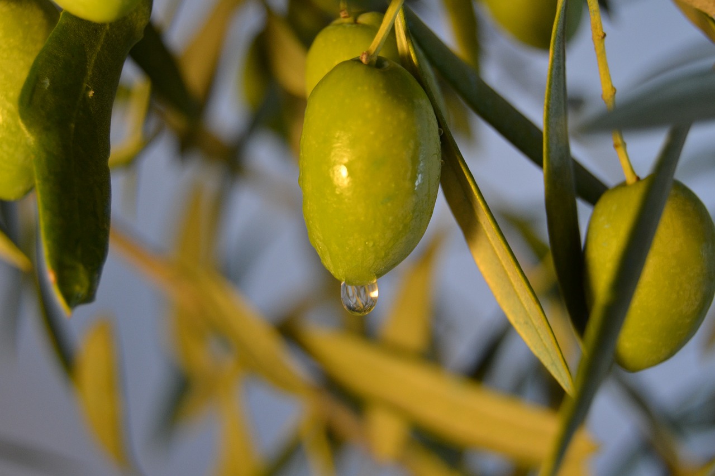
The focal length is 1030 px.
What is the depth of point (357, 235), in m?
0.114
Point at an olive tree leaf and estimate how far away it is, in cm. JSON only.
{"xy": [492, 247], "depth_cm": 11.8}
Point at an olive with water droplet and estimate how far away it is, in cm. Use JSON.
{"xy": [368, 168], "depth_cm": 11.2}
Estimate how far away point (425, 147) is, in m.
0.112
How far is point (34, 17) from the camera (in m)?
0.122
